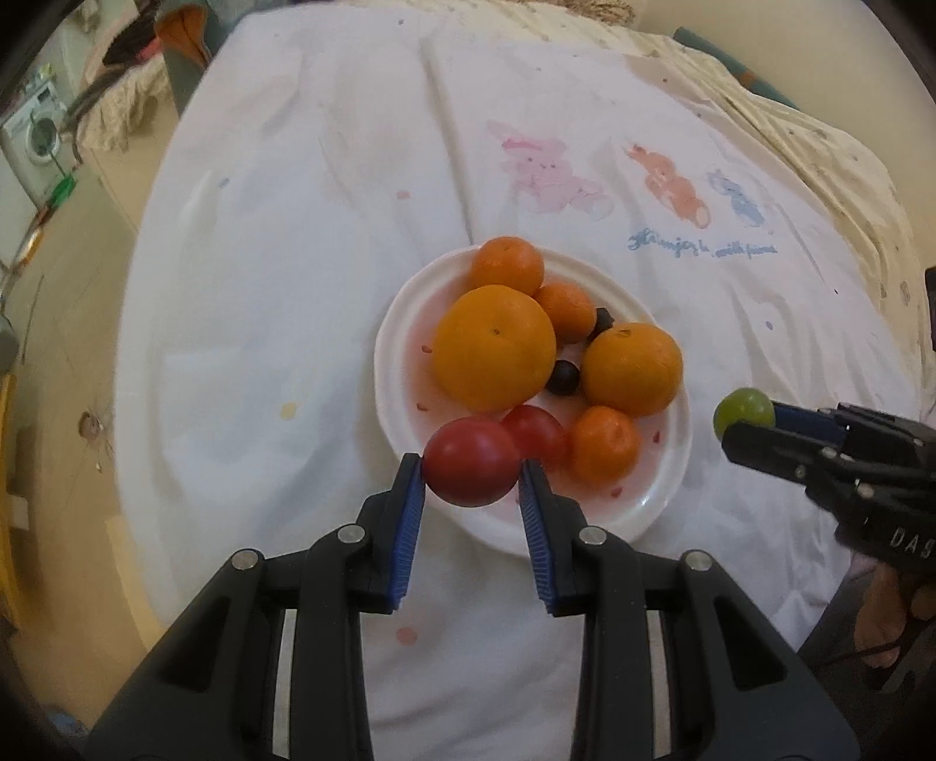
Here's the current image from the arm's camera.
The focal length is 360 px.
<question>Counting pixel columns from the left edge, does the green fruit located at (x=749, y=405) come before the middle column?
(a) yes
(b) no</question>
<answer>(b) no</answer>
<question>If this photo were mirrored left to right, would the green fruit located at (x=749, y=405) end up on the left half?
(a) no
(b) yes</question>
<answer>(b) yes</answer>
